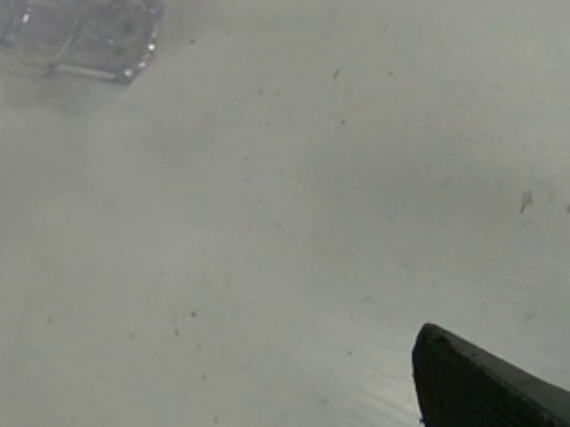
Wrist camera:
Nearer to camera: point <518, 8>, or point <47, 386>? point <518, 8>
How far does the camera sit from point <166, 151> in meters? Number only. 0.389
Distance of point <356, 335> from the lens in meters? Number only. 0.296
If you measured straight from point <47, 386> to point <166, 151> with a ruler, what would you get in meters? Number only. 0.172
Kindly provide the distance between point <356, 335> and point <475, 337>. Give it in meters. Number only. 0.050
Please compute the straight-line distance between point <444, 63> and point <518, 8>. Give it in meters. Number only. 0.031
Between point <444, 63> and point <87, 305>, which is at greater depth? point <87, 305>
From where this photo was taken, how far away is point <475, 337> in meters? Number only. 0.264
